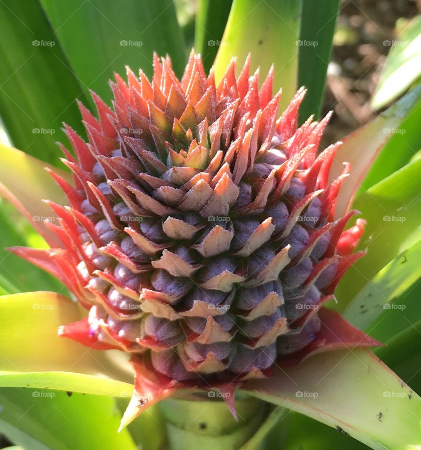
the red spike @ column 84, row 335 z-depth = 183mm
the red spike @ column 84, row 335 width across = 7mm
